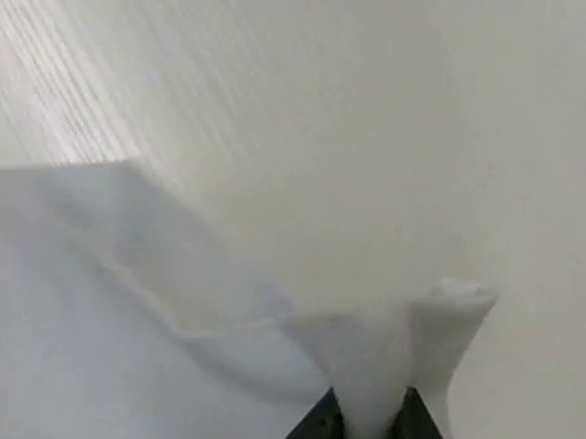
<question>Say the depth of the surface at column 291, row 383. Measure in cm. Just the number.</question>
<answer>31.8</answer>
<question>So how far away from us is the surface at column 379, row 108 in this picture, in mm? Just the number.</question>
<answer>348</answer>
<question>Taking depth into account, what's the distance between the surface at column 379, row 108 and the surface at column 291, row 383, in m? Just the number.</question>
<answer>0.132</answer>
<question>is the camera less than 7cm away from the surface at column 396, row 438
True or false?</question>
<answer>false</answer>
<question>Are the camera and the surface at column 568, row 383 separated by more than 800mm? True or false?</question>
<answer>false</answer>
